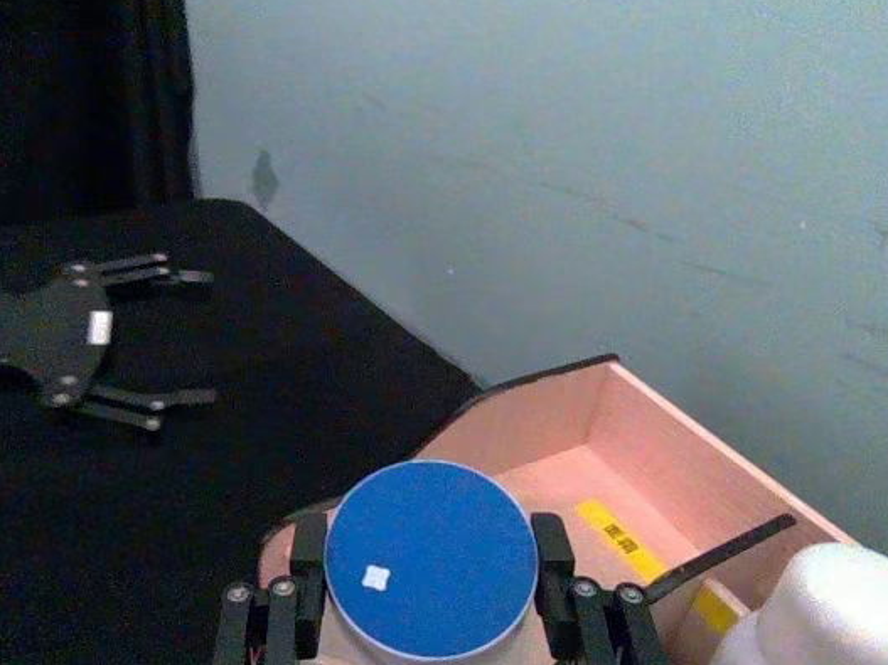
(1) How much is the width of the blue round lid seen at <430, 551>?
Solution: approximately 4.6 cm
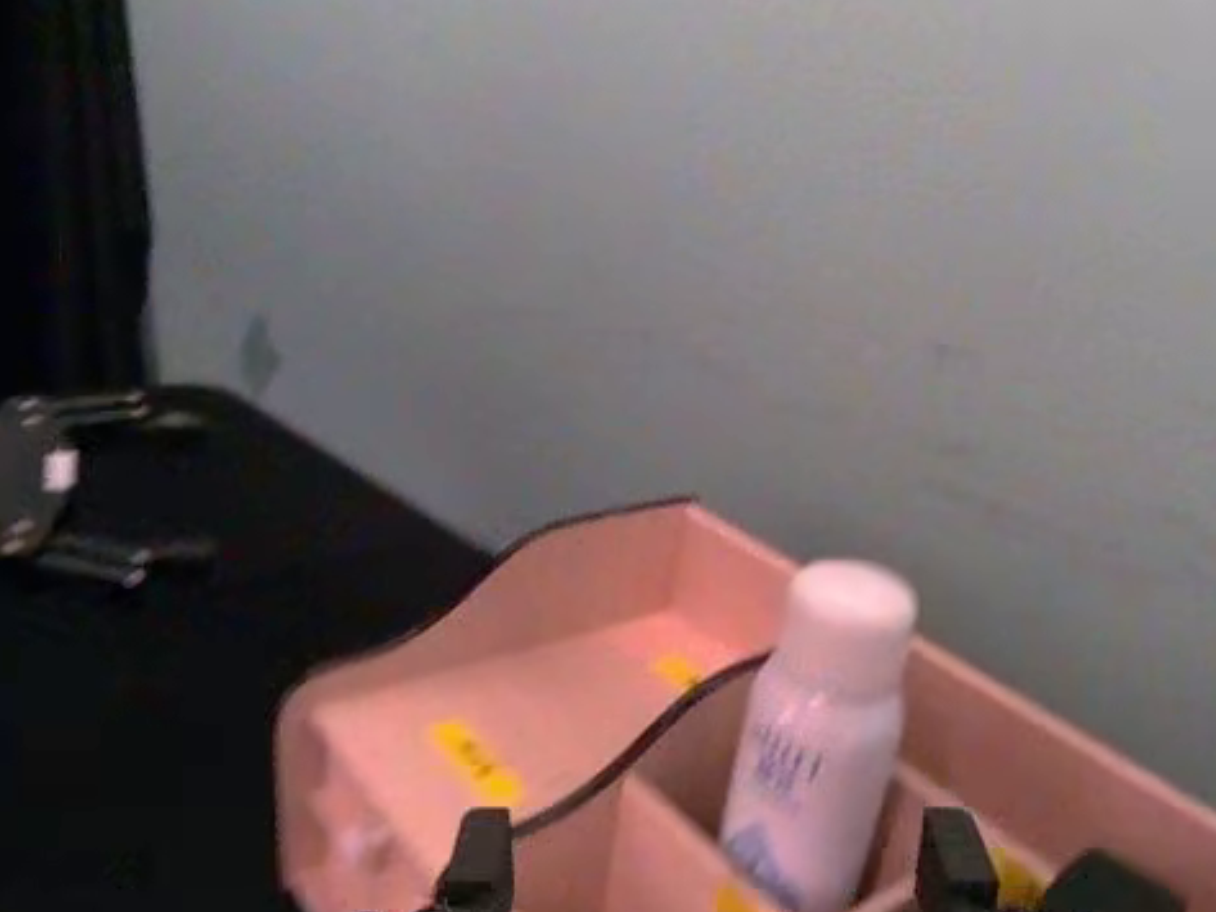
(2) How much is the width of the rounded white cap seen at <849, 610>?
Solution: approximately 3.3 cm
